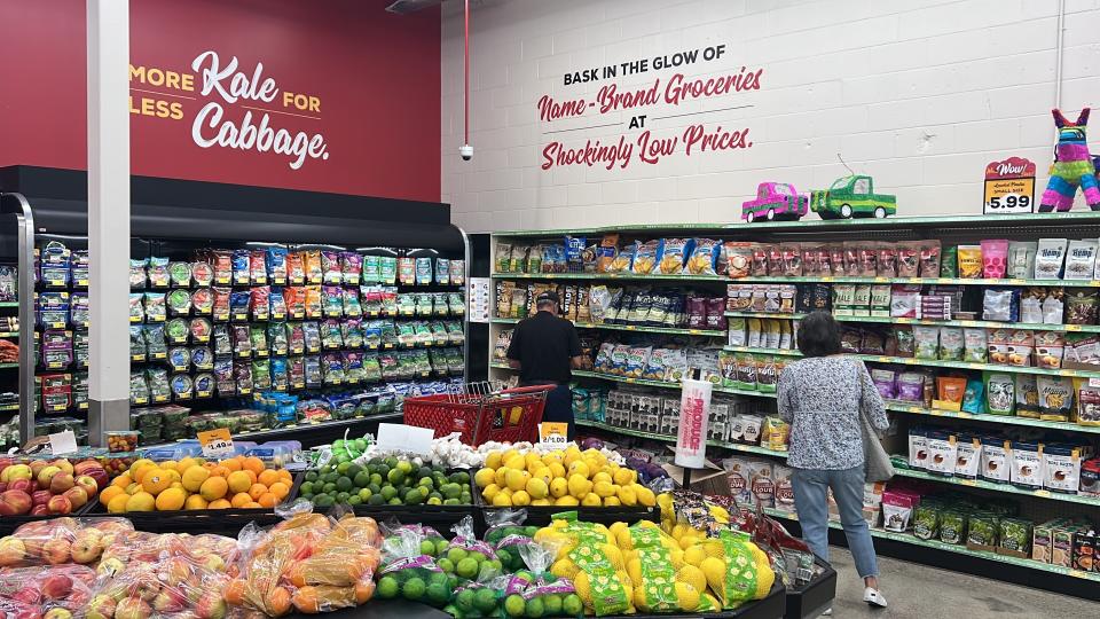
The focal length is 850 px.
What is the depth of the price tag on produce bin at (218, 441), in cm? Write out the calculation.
Opposite edges: (199, 443), (233, 443)
True size ≈ 15.4 cm
Apparent size = 233 - 199 = 34 px
Depth = focal length * true size / apparent size = 850 * 15.4 / 34 = 385.0 cm
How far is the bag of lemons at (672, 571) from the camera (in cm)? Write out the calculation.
Opposite edges: (610, 526), (720, 609)
True size ≈ 40.9 cm
Apparent size = sqrt((720 - 610)^2 + (609 - 526)^2) = 138 px
Depth = focal length * true size / apparent size = 850 * 40.9 / 138 = 251.9 cm
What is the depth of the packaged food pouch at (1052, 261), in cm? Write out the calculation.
Opposite edges: (1050, 238), (1050, 279)
True size ≈ 23.5 cm
Apparent size = 279 - 238 = 41 px
Depth = focal length * true size / apparent size = 850 * 23.5 / 41 = 487.2 cm
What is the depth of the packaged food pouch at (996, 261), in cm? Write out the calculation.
Opposite edges: (994, 239), (994, 278)
True size ≈ 23.2 cm
Apparent size = 278 - 239 = 39 px
Depth = focal length * true size / apparent size = 850 * 23.2 / 39 = 505.6 cm
